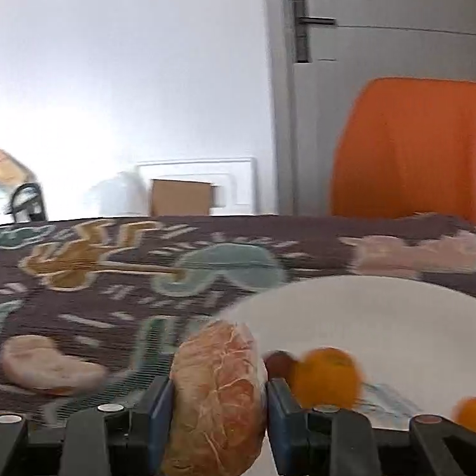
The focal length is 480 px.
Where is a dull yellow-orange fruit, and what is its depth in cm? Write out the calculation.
Pixel: (327, 377)
Edge pixels: (292, 378), (361, 377)
Size in the image = sqrt((361 - 292)^2 + (378 - 377)^2) = 69 px
Physical size: about 3.6 cm
Depth = focal length * physical size / size in the image = 480 * 3.6 / 69 = 25.0 cm
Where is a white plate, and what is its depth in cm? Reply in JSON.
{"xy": [429, 343], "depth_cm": 27.2}
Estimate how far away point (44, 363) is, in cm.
28.7
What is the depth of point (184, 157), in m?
1.756
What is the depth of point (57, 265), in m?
0.458
